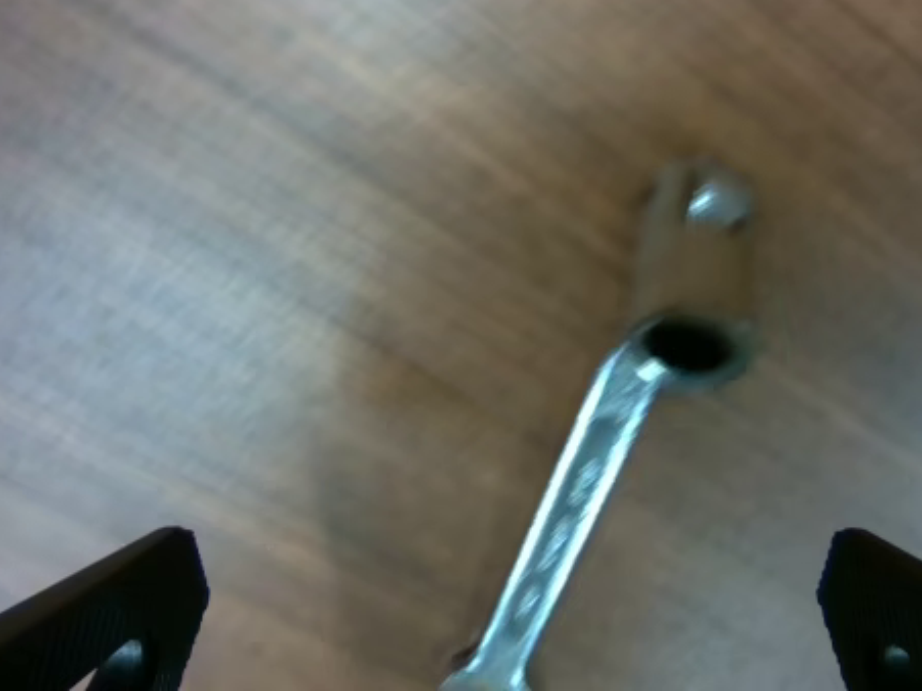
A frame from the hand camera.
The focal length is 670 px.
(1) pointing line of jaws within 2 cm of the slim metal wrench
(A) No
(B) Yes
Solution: (A)
